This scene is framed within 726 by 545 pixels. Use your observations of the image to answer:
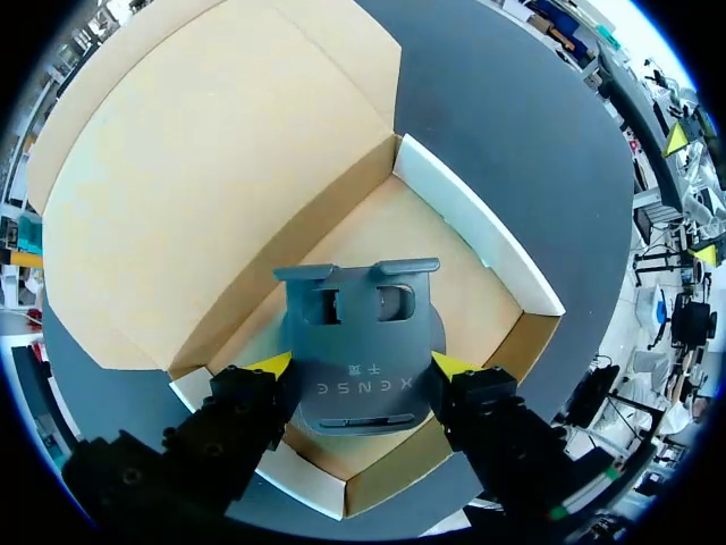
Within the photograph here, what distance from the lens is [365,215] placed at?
0.14 m

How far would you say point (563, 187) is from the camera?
0.512 ft

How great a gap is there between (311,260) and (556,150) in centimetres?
25.0

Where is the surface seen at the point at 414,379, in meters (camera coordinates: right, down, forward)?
(0.020, 0.045, 0.086)

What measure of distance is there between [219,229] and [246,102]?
5.6 cm

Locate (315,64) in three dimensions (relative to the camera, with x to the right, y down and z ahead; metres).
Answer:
(-0.022, -0.092, 0.078)

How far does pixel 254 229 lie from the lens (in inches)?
3.66

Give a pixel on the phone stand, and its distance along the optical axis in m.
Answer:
[357, 353], 0.086 m

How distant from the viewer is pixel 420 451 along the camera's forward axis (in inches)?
4.47

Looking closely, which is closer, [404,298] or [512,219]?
[404,298]

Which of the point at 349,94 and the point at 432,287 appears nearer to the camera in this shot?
the point at 349,94

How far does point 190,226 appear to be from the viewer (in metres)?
0.08

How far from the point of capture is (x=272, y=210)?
0.09 meters

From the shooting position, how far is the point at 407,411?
0.09m

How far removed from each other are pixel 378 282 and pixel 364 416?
5.6cm

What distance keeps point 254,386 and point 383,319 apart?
5.6 cm

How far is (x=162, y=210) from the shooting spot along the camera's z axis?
7.1 cm

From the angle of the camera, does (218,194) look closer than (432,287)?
Yes
